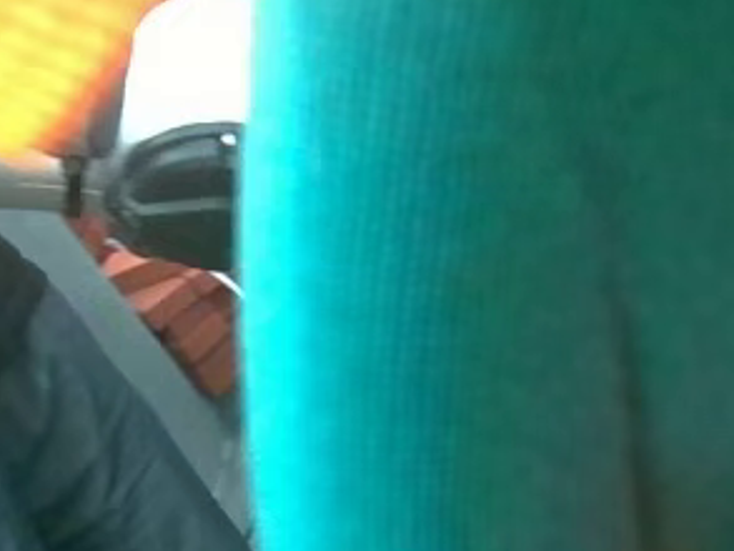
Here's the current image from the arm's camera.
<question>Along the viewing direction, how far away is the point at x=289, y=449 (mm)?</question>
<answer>I'd say 52 millimetres.</answer>
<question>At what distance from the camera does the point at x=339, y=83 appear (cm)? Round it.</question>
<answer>Approximately 5 centimetres.</answer>
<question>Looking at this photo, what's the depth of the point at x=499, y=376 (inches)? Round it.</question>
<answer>The camera is 2 inches from the point at x=499, y=376.</answer>
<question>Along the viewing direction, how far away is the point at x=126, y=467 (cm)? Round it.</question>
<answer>Depth: 80 centimetres.</answer>
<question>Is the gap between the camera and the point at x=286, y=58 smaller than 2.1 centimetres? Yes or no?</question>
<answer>No</answer>
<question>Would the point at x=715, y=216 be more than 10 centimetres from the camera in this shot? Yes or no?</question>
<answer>No</answer>
